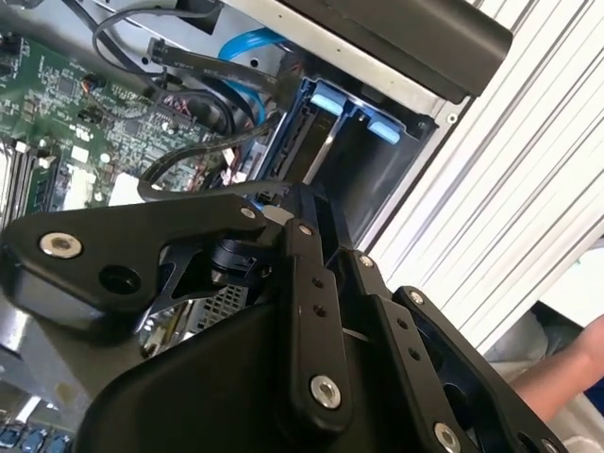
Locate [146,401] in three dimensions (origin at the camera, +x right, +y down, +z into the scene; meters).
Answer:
(-0.024, 0.027, 0.057)

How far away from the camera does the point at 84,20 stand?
29.0 cm

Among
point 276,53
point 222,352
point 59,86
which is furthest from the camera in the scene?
point 59,86

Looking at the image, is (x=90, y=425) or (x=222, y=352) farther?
(x=222, y=352)

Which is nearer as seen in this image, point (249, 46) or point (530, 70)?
point (249, 46)

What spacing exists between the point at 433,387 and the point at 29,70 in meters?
0.38

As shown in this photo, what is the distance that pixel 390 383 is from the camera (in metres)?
0.08

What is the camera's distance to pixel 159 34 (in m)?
0.22

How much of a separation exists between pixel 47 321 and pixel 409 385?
6.9cm

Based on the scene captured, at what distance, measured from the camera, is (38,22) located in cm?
30.0

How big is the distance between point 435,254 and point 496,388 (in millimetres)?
329

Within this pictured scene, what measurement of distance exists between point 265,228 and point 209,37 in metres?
0.16

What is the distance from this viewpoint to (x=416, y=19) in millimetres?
156

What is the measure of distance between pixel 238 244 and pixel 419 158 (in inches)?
4.57

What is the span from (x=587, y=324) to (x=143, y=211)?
0.72 meters

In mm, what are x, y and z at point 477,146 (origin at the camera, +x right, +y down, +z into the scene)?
(165, -73, 348)

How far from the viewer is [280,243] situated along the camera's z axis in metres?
0.11

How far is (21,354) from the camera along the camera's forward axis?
0.07 meters

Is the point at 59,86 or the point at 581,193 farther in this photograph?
the point at 581,193

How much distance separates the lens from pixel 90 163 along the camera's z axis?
1.118ft

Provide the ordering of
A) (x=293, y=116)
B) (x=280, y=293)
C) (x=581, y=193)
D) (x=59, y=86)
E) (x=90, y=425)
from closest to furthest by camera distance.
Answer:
(x=90, y=425)
(x=280, y=293)
(x=293, y=116)
(x=59, y=86)
(x=581, y=193)

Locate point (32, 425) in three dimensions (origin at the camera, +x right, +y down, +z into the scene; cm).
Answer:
(-24.8, 18.5, 34.2)

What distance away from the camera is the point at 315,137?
7.77 inches
